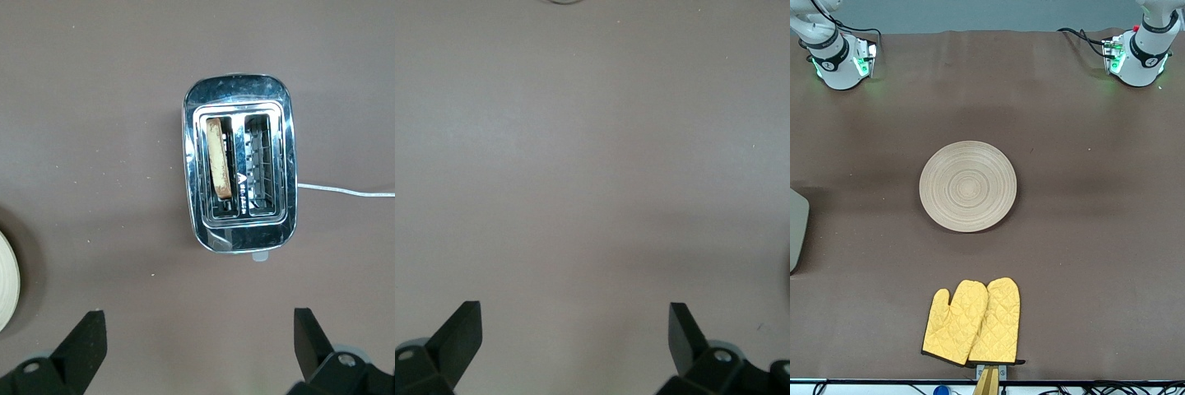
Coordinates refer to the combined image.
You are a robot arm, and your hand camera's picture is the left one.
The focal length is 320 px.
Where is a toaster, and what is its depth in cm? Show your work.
Position in the image: (239, 239)
Edge pixels: (234, 74), (246, 252)
Size in pixels = √((246 − 234)² + (252 − 74)²) = 178 px
Real size ≈ 24.4 cm
Depth = focal length × real size ÷ size in pixels = 320 × 24.4 ÷ 178 = 43.9 cm
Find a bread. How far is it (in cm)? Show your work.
Position in the image: (219, 157)
Edge pixels: (212, 118), (223, 198)
Size in pixels = √((223 − 212)² + (198 − 118)²) = 81 px
Real size ≈ 10.8 cm
Depth = focal length × real size ÷ size in pixels = 320 × 10.8 ÷ 81 = 42.7 cm
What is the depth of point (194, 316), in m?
0.646
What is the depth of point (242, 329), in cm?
65.0
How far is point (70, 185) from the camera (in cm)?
61.1
